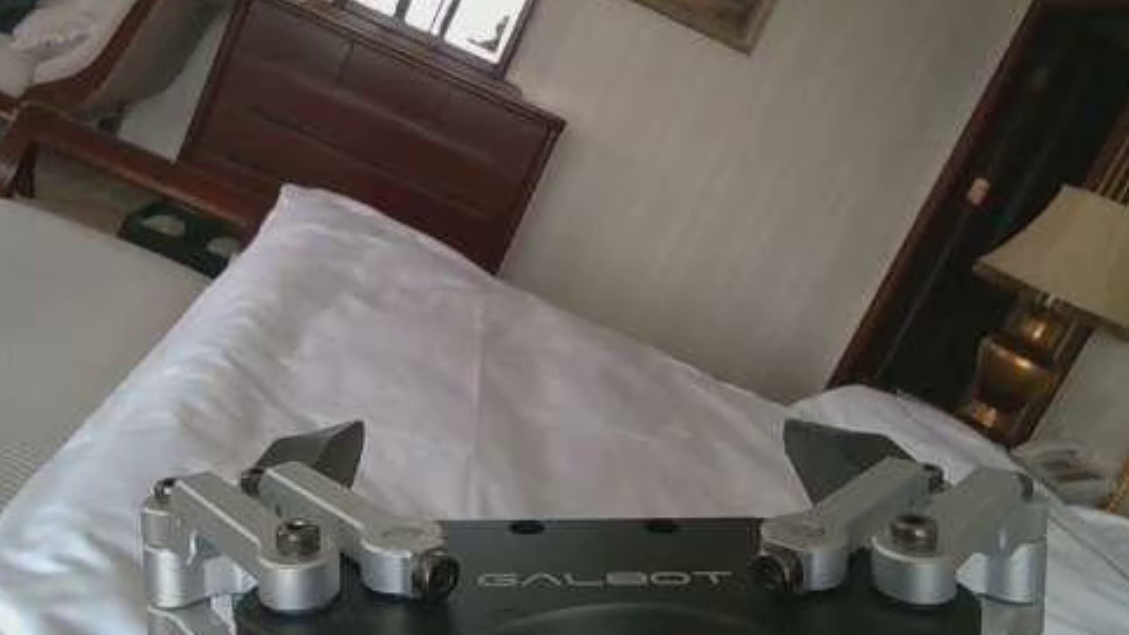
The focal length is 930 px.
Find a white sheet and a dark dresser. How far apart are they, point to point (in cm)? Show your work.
White sheet: pixel (504, 408), depth ≈ 109.7 cm
Dark dresser: pixel (322, 99), depth ≈ 307.4 cm
Offset in the image plane ≈ 91.8 cm
Depth offset = 307.4 − 109.7 = 197.7 cm
Straight-line distance = √(offset in the image plane² + depth offset²) = √(91.8² + 197.7²) = 218.0 cm
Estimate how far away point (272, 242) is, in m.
1.412
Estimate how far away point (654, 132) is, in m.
3.675
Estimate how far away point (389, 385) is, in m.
1.031
